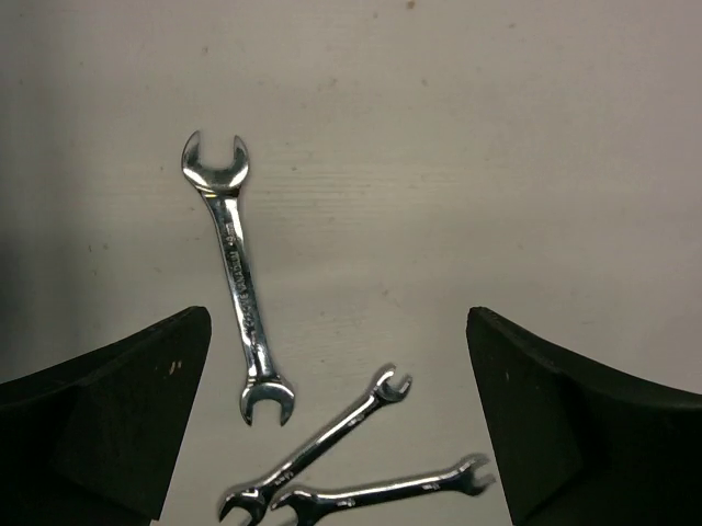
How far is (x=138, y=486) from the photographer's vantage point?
100mm

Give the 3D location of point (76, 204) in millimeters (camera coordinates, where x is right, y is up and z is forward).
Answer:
(-156, 36, 238)

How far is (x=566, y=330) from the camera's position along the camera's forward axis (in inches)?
12.36

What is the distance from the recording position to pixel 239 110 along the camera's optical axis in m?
0.251

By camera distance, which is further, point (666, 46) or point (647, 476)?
point (666, 46)

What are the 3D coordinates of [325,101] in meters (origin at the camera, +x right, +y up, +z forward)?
(-0.018, 0.102, 0.261)

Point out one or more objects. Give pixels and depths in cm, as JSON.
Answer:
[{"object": "long wrench", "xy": [238, 279], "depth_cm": 25.9}]

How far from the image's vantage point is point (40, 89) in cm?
22.9

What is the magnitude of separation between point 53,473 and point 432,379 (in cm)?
25.0

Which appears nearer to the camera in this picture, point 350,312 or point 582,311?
point 350,312

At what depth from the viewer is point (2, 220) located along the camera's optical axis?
0.231 meters

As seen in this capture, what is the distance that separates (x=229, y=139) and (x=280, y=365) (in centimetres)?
14.1

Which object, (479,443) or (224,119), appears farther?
(479,443)

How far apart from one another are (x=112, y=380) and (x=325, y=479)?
23.1 centimetres

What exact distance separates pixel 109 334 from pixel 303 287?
0.117 metres

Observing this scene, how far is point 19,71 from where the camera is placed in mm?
226

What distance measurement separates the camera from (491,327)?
123 millimetres

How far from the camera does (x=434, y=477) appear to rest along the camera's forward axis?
0.993 ft
